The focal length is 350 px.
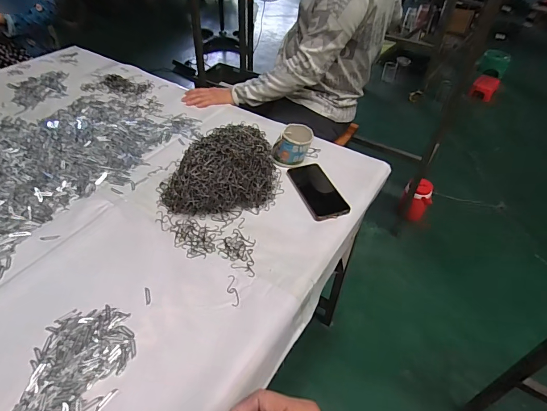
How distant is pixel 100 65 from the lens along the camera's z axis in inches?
48.13

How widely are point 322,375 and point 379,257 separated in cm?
67.4

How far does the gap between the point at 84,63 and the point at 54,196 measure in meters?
0.725

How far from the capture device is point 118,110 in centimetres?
100.9

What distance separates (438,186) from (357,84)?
128.2 centimetres

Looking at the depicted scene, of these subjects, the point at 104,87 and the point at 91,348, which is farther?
the point at 104,87

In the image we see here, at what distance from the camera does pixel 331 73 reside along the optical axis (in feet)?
3.467

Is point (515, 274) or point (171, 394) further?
point (515, 274)

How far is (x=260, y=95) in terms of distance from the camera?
1042mm

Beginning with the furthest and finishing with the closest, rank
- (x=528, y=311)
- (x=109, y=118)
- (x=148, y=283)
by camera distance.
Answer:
(x=528, y=311) → (x=109, y=118) → (x=148, y=283)

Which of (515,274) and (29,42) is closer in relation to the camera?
(29,42)

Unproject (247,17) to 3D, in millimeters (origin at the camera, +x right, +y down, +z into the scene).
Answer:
(-185, -1356, 2554)

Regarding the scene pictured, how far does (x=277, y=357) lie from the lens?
1.870ft

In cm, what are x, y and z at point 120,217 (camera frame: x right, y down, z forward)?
(-30.7, 2.5, 70.9)

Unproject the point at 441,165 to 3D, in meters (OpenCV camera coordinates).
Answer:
(1.012, -0.243, 2.134)

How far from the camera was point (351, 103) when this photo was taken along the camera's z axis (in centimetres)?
115.0

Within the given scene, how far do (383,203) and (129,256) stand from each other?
4.806ft

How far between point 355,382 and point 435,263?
835mm

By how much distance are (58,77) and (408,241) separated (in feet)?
5.237

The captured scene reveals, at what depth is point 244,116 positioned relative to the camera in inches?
39.76

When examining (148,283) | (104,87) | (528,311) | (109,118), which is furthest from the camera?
(528,311)

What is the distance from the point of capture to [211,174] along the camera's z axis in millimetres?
662

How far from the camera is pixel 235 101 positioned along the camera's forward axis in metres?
1.062
